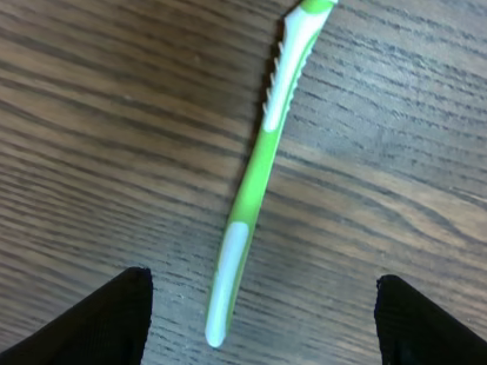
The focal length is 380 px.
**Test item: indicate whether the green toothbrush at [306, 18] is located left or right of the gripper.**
Measured against the claw, the green toothbrush at [306, 18] lies right.

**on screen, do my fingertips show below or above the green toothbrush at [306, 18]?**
In the photo, the fingertips are below the green toothbrush at [306, 18].

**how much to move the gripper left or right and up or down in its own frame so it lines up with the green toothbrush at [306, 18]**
To center the green toothbrush at [306, 18] on the tool axis, the gripper moves 1.5cm to the right and 5.8cm up.

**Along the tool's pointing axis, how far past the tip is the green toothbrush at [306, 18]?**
Counting only the direction the gripper points, the green toothbrush at [306, 18] is ahead of the jaw tips by 5.3cm.

